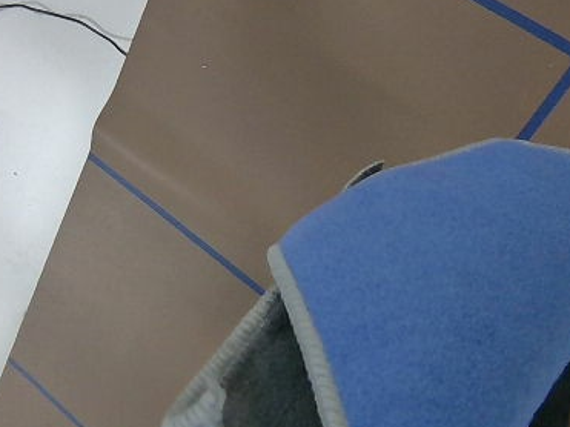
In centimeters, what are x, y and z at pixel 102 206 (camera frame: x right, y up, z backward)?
(-23.1, 0.9, -88.9)

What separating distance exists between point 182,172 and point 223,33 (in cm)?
17.4

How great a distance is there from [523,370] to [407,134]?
0.504 m

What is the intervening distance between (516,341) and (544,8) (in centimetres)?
47.2

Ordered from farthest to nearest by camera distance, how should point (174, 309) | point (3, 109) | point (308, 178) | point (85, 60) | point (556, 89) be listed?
point (3, 109), point (85, 60), point (174, 309), point (308, 178), point (556, 89)

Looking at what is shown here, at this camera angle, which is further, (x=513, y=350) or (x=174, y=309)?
(x=174, y=309)

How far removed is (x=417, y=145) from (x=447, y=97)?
0.180ft

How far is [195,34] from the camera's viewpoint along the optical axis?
2.438 ft

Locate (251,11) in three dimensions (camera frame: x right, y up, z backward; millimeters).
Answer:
(-34, 205, -705)

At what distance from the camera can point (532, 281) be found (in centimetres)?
20.3

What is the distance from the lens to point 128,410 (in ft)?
3.260

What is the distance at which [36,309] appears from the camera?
3.322 feet

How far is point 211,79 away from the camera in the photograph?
754 millimetres

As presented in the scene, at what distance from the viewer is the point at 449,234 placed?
201 mm

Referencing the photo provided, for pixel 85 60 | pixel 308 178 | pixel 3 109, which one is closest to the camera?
pixel 308 178

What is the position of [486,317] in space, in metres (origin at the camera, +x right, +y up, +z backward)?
(0.052, -0.026, -0.189)

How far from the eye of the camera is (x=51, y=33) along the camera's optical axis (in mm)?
965

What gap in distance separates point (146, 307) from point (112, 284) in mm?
57

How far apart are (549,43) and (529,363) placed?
1.540 feet

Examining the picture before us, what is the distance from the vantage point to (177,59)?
76.3 cm

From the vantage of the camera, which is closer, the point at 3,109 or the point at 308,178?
the point at 308,178

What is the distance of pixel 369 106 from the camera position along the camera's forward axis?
2.249ft

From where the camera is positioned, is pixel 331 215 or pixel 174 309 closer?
pixel 331 215
